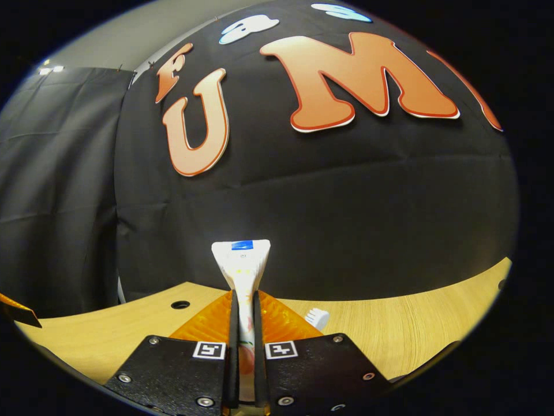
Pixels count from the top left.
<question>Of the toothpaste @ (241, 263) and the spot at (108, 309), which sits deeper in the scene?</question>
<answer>I'd go with the spot at (108, 309).</answer>
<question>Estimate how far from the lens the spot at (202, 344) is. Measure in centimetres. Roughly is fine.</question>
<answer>Somewhere near 6 cm.</answer>
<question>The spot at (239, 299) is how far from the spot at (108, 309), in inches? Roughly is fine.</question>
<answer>Looks like 19 in.</answer>
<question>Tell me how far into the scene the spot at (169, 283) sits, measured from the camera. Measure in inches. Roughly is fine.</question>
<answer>Approximately 20 in.</answer>
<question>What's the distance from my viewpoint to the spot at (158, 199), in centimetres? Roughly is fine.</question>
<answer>Estimated at 52 cm.</answer>
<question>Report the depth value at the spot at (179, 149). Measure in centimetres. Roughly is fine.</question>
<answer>It's about 45 cm away.</answer>
